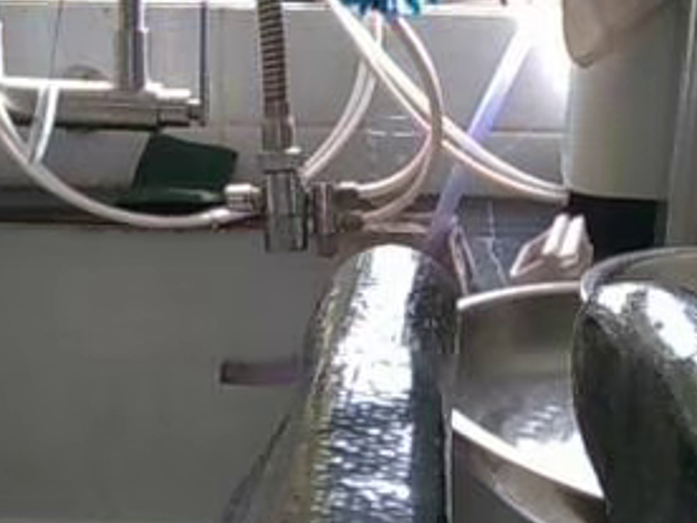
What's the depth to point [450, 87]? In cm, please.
65.7 centimetres.
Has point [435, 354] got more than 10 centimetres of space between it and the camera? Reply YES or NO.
NO.
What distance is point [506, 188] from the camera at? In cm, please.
61.3 centimetres.
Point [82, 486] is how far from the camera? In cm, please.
70.6 centimetres.
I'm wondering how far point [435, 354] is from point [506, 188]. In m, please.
0.541 metres.
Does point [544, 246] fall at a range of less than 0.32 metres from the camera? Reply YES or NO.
NO.
